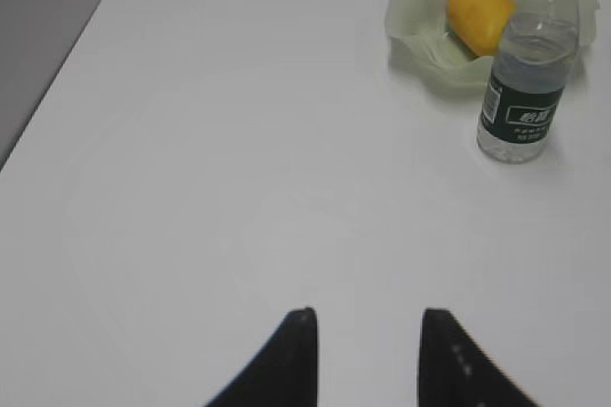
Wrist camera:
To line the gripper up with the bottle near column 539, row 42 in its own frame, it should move 12.5 centimeters right and 3.6 centimeters up.
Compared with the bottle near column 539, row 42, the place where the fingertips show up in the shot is lower.
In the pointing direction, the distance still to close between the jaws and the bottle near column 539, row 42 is 31.3 centimeters.
